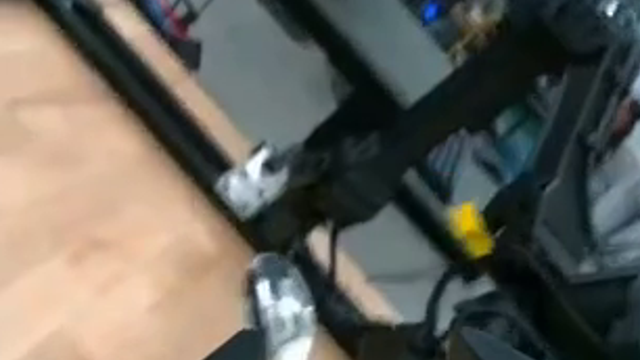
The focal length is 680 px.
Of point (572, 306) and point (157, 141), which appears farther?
point (157, 141)

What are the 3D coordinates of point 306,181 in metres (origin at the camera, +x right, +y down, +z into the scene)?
(-0.015, 0.003, 0.738)

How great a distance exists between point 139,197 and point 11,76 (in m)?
0.159

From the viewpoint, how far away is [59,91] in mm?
668

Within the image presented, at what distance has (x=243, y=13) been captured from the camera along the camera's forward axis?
12.217 ft

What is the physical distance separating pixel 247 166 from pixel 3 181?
1.039ft

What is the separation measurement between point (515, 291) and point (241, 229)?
0.368 m

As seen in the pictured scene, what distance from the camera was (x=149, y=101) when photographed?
75.2cm

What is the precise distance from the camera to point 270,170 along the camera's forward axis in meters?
0.812

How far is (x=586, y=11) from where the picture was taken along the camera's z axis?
1.846 feet

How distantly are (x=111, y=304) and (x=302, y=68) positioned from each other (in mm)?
3398

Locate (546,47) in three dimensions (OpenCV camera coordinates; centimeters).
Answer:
(19.7, -11.4, 60.8)

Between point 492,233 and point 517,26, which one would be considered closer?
point 492,233

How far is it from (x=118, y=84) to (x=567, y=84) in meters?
0.458

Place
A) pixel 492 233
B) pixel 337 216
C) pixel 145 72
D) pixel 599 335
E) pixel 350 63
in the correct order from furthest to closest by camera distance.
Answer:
pixel 350 63 > pixel 145 72 > pixel 337 216 > pixel 492 233 > pixel 599 335

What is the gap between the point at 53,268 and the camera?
0.513m

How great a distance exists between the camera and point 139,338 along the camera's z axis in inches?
20.92

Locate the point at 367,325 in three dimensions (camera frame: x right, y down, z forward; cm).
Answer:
(5.3, 16.6, 76.1)

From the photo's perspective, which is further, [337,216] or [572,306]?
[337,216]

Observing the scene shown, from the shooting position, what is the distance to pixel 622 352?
1.223 feet

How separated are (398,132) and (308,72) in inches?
128.07

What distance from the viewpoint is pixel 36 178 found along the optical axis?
0.564 m

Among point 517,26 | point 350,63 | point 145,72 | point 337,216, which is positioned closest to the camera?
point 517,26
